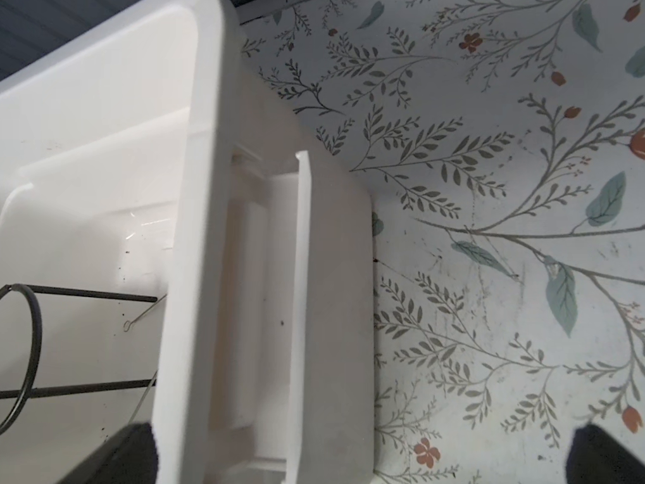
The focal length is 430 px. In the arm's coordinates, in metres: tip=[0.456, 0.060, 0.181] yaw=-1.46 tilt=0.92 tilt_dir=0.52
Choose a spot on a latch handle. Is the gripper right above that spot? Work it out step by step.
Latch handle: at (297, 315)
Where the gripper would land: (496, 401)
Offset right in the image ~ -0.036 m
Offset up in the image ~ 0.032 m
Image right, in the arm's axes = (cos(yaw), sin(yaw)) = (cos(-1.46), sin(-1.46)) = (0.111, -0.994)
Image up, in the arm's axes = (-sin(yaw), cos(yaw)) = (0.994, 0.111)
Move = offset right * image right + offset up * image up = -0.036 * (0.111, -0.994) + 0.032 * (0.994, 0.111) = (0.028, 0.039) m
Goal = tip + move = (0.456, 0.060) + (0.028, 0.039) = (0.484, 0.099) m
Distance to move = sqrt(0.028**2 + 0.039**2) = 0.048 m
Lined up (within 0.02 m)? 0.048 >= 0.02, so no
